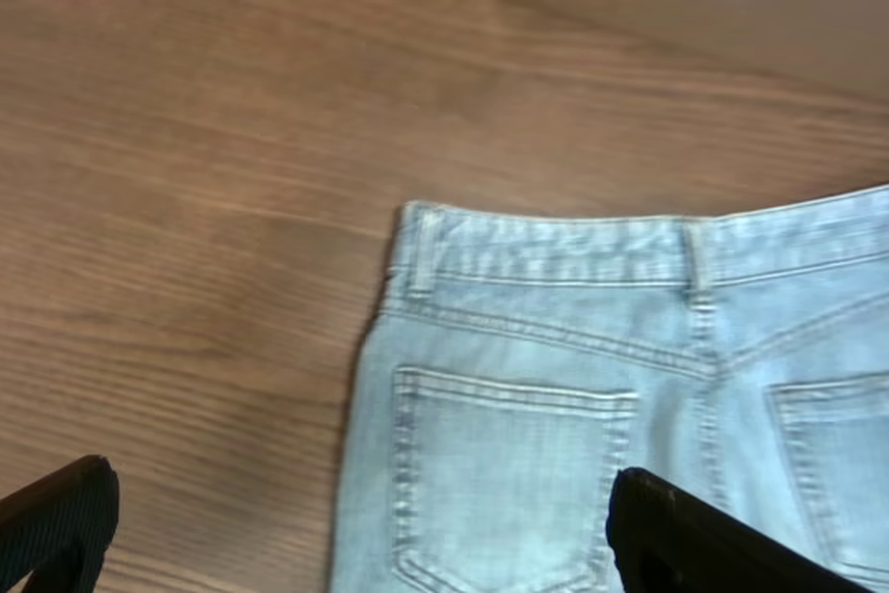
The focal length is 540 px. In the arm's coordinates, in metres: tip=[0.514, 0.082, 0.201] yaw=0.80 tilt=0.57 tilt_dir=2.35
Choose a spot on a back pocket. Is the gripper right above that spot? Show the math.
Back pocket: pixel (509, 447)
Spot straight below the gripper: (359, 397)
Gap right in the image ≈ 0.085 m
Gap up in the image ≈ -0.027 m
Image right, in the arm's axes = (cos(yaw), sin(yaw)) = (cos(0.80), sin(0.80)) = (0.697, 0.717)
Image up, in the arm's axes = (-sin(yaw), cos(yaw)) = (-0.717, 0.697)
Move = gap right × image right + gap up × image up = 0.085 × (0.697, 0.717) + (-0.027) × (-0.717, 0.697) = (0.079, 0.042) m
Goal = tip + move = (0.514, 0.082) + (0.079, 0.042) = (0.593, 0.124) m
Distance to move = √(0.079² + 0.042²) = 0.089 m
Lined up (within 0.02 m)? 0.089 ≥ 0.02, so no
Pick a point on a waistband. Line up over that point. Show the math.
Waistband: pixel (832, 231)
Spot straight below the gripper: (359, 397)
Gap right in the image ≈ 0.281 m
Gap up in the image ≈ 0.100 m
Image right, in the arm's axes = (cos(yaw), sin(yaw)) = (cos(0.80), sin(0.80)) = (0.697, 0.717)
Image up, in the arm's axes = (-sin(yaw), cos(yaw)) = (-0.717, 0.697)
Move = gap right × image right + gap up × image up = 0.281 × (0.697, 0.717) + 0.100 × (-0.717, 0.697) = (0.124, 0.271) m
Goal = tip + move = (0.514, 0.082) + (0.124, 0.271) = (0.638, 0.353) m
Distance to move = √(0.124² + 0.271²) = 0.298 m
Lined up before moving (within 0.02 m)? 0.298 ≥ 0.02, so no
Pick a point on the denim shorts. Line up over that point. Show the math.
Denim shorts: pixel (664, 345)
Spot straight below the gripper: (359, 397)
Gap right in the image ≈ 0.177 m
Gap up in the image ≈ 0.031 m
Image right, in the arm's axes = (cos(yaw), sin(yaw)) = (cos(0.80), sin(0.80)) = (0.697, 0.717)
Image up, in the arm's axes = (-sin(yaw), cos(yaw)) = (-0.717, 0.697)
Move = gap right × image right + gap up × image up = 0.177 × (0.697, 0.717) + 0.031 × (-0.717, 0.697) = (0.101, 0.149) m
Goal = tip + move = (0.514, 0.082) + (0.101, 0.149) = (0.615, 0.231) m
Distance to move = √(0.101² + 0.149²) = 0.180 m
Lined up before moving (within 0.02 m)? 0.180 ≥ 0.02, so no
